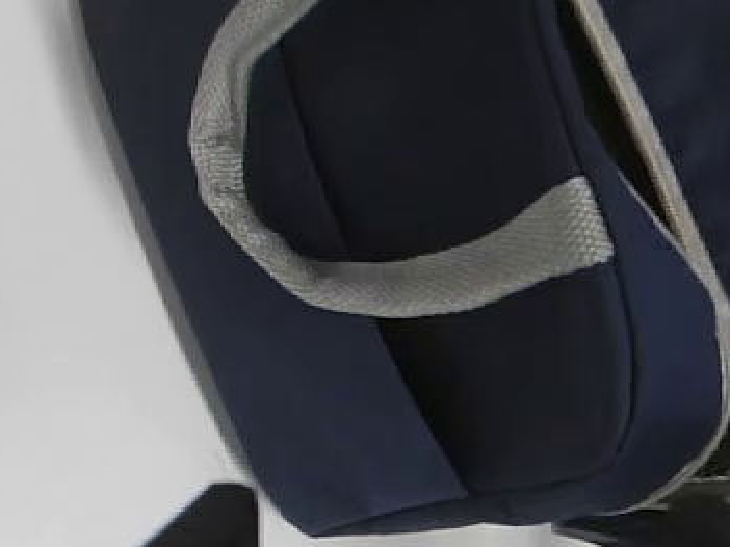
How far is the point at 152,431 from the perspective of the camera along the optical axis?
14.24 inches

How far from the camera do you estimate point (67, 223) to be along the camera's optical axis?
0.362 meters

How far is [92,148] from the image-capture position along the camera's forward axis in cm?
37.1

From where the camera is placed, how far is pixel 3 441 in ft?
1.114

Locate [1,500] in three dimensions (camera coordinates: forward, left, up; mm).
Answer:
(336, 115, -72)

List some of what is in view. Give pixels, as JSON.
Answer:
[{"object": "bag", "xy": [473, 225]}]

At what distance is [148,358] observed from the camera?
0.366m

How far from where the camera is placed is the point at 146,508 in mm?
356

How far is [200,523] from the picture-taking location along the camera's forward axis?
0.105 m

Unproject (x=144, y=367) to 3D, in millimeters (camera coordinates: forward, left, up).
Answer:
(365, 76, -33)

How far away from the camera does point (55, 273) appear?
0.357 meters
